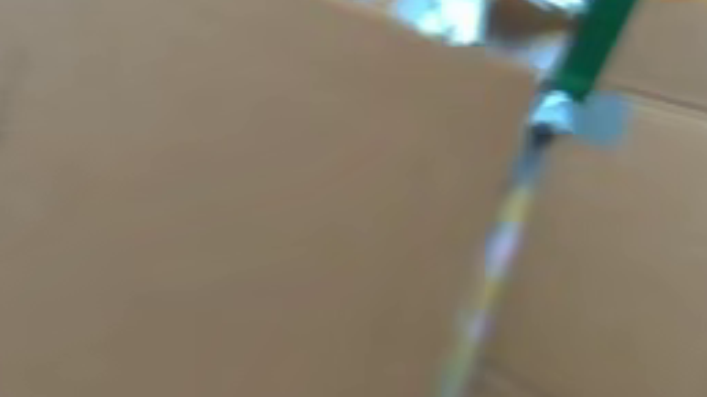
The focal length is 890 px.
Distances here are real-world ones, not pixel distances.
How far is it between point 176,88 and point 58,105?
0.081 meters

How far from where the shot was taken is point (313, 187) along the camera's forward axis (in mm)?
664

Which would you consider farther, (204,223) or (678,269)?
(678,269)

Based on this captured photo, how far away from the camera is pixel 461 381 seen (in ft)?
3.144

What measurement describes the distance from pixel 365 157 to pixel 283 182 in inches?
3.62

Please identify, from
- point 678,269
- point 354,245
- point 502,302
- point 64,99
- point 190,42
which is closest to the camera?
point 64,99

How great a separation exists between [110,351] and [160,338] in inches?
1.61

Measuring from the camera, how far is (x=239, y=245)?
2.033ft

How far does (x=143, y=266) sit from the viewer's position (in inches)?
21.79

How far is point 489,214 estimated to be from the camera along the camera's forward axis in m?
0.891

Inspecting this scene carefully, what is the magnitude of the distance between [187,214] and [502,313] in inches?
18.43

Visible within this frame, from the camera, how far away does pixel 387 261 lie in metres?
0.774

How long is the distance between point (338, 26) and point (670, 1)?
1.338ft

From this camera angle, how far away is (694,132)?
2.808 feet

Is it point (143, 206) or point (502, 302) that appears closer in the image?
point (143, 206)

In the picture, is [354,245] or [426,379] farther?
[426,379]

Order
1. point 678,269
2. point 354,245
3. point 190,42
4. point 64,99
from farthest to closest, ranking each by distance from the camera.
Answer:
point 678,269 > point 354,245 > point 190,42 > point 64,99

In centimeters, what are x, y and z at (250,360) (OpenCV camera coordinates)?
(-7.9, 12.3, 66.7)

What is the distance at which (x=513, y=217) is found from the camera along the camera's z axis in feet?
3.084

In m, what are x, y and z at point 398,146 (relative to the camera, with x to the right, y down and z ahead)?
(0.035, -0.041, 0.732)

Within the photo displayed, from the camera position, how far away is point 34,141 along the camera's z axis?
1.533 ft

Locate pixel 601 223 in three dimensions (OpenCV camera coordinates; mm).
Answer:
(244, 26, 894)

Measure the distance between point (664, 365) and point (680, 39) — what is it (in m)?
0.309
